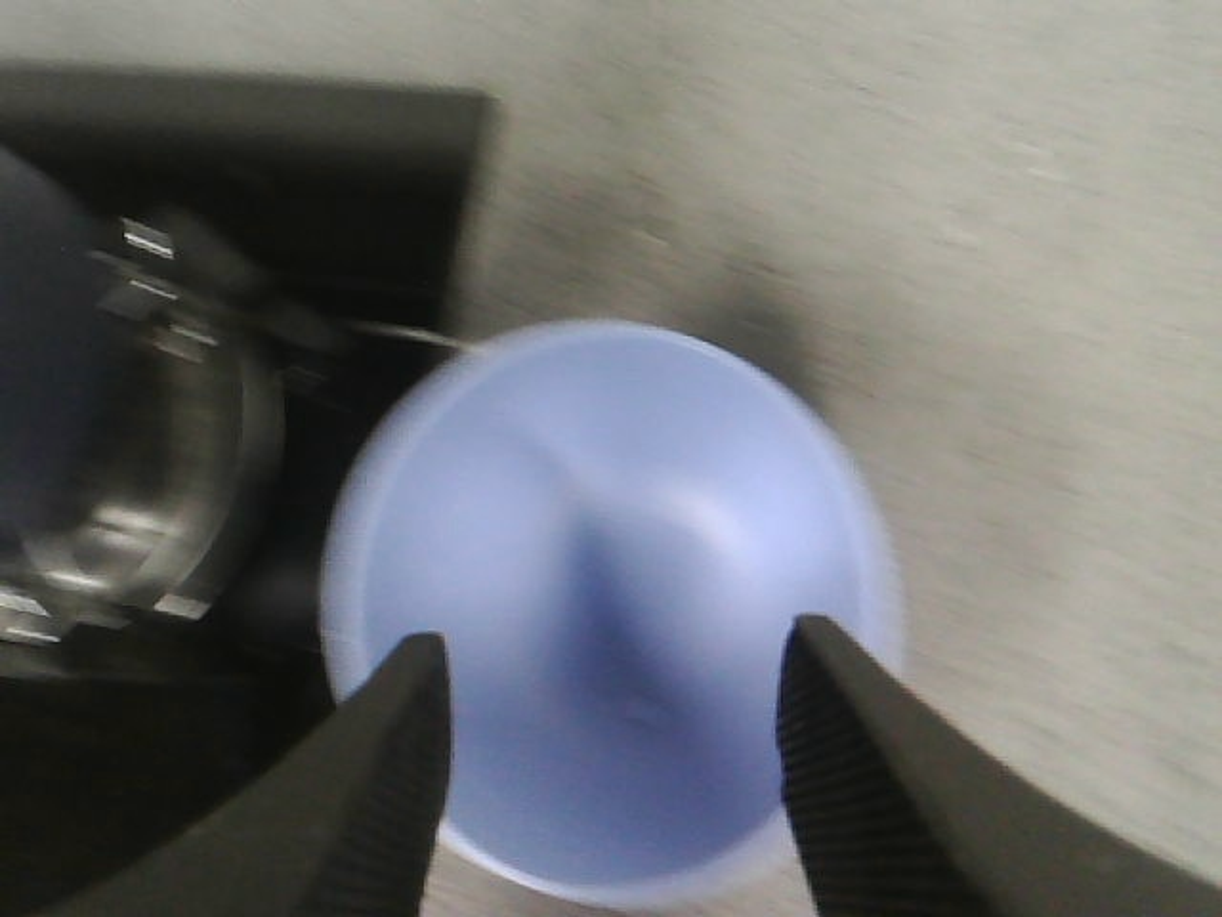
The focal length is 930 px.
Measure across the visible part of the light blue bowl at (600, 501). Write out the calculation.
True size ≈ 15.2 cm
Edges: (459, 852), (743, 363)
Apparent size = √((743 − 459)² + (852 − 363)²) = 565 px
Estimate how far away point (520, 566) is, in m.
0.311
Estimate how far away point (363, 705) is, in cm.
9.3
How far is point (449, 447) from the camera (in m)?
0.282
